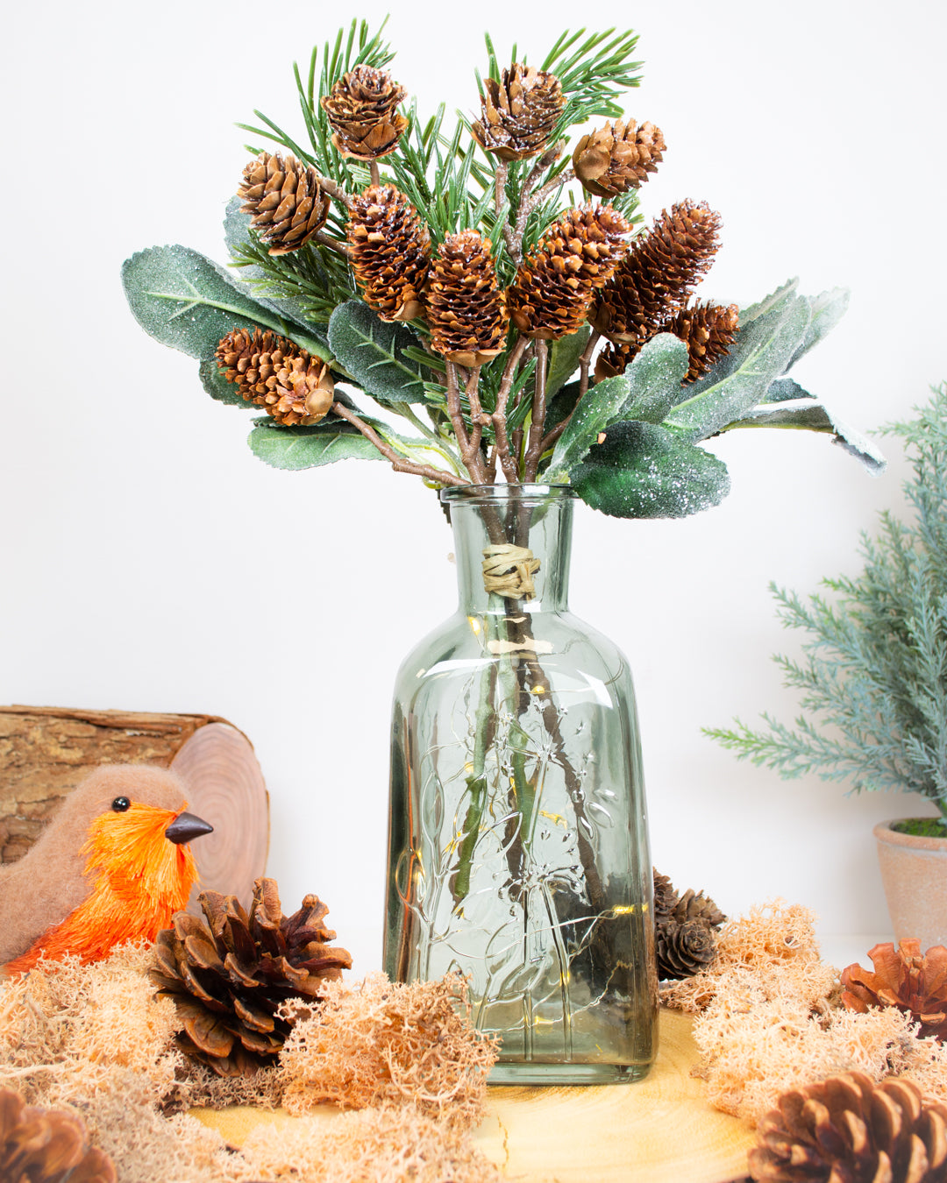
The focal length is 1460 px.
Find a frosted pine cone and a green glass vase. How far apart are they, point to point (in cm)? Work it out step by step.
Frosted pine cone: at (657, 273), depth ~ 43.7 cm
Green glass vase: at (523, 807), depth ~ 45.0 cm
Gap in the image plane ~ 16.6 cm
Depth gap = 45.0 - 43.7 = 1.3 cm
Straight-line distance = sqrt(gap in the image plane**2 + depth gap**2) = sqrt(16.6**2 + 1.3**2) = 16.7 cm
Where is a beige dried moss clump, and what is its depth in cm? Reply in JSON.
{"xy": [388, 1050], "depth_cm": 41.3}
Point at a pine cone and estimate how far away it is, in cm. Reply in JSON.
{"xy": [243, 974], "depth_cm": 45.3}
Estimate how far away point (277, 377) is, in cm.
45.0
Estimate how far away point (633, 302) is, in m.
0.446
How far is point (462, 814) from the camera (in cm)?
45.1
